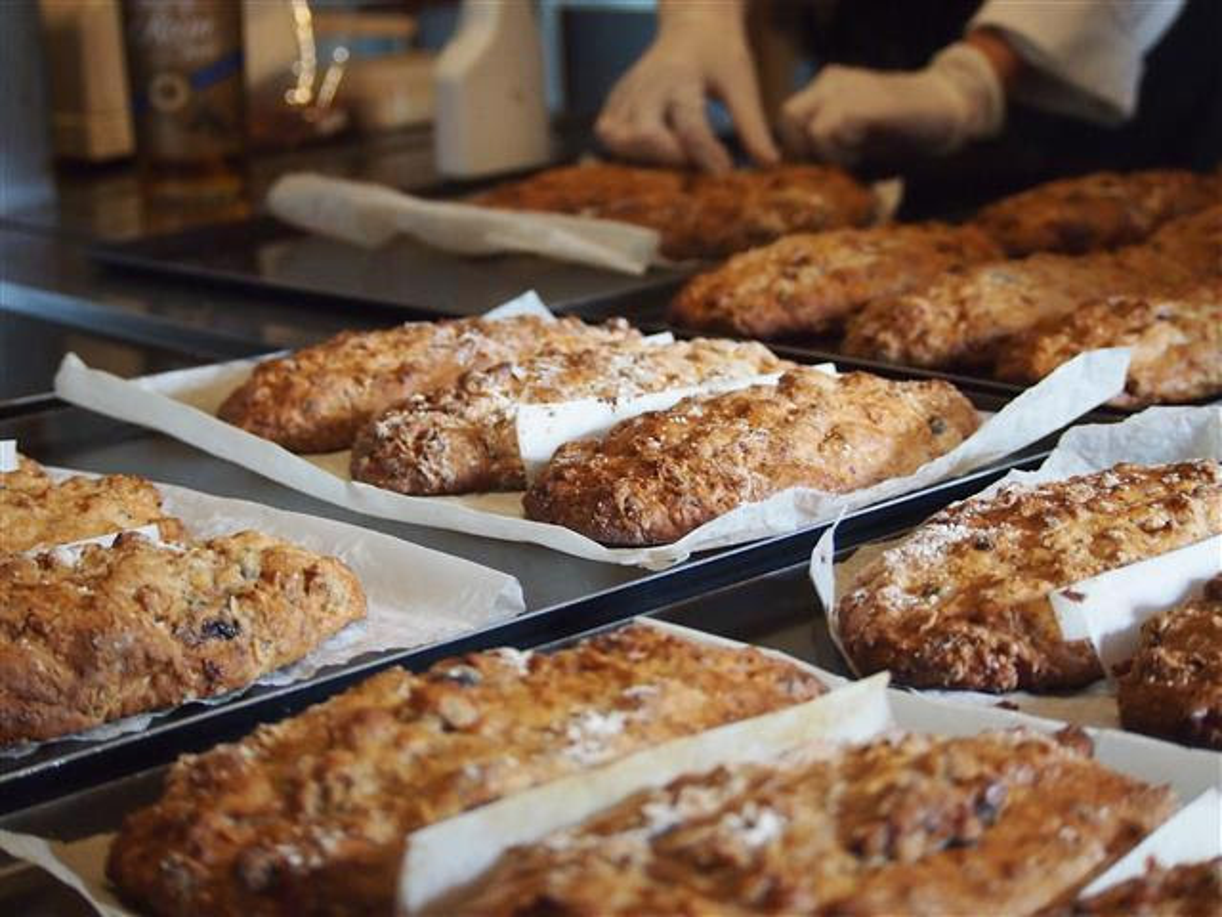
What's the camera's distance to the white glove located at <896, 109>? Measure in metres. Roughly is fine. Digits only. 2.0
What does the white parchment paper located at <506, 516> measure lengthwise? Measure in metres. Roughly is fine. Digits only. 0.5
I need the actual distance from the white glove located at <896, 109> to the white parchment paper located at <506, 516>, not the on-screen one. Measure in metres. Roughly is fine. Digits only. 0.8
